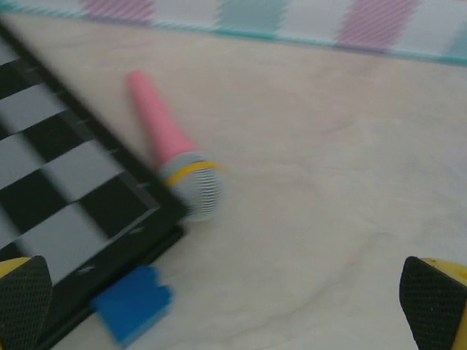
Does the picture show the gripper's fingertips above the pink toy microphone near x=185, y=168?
No.

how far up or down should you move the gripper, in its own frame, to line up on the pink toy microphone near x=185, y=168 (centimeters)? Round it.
Go 7cm down.

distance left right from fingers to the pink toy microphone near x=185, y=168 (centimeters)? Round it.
Estimate: 3cm to the left.

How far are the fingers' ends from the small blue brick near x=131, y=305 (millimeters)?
The gap is 157mm.

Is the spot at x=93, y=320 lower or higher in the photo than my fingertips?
In the photo, the spot at x=93, y=320 appears lower than the fingertips.

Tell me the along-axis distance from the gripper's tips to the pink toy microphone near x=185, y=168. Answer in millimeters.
170mm.

